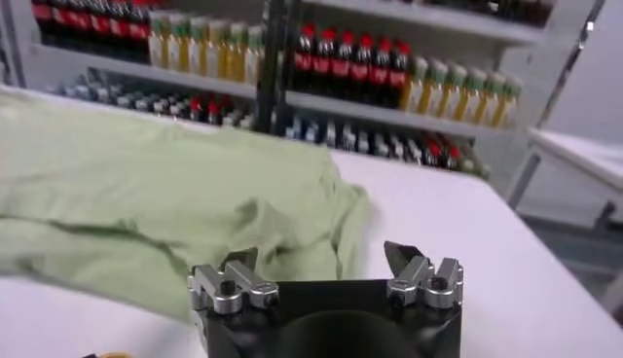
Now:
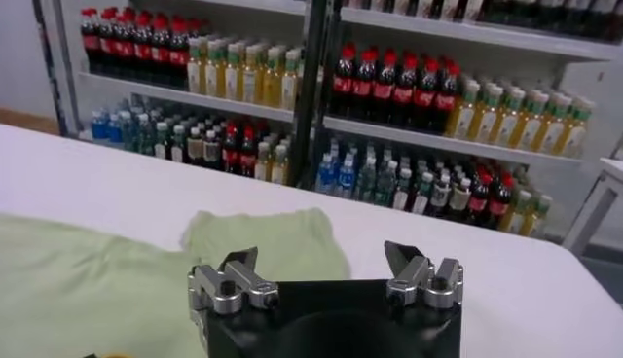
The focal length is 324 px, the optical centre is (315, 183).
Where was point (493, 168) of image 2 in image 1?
[441, 141]
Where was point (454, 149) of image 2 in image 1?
[406, 124]
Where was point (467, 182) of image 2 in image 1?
[419, 154]
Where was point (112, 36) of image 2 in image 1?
[66, 6]
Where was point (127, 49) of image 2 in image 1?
[83, 20]
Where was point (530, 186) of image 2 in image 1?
[473, 157]
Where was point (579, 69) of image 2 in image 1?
[514, 53]
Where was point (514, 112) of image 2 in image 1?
[458, 89]
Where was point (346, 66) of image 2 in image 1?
[306, 44]
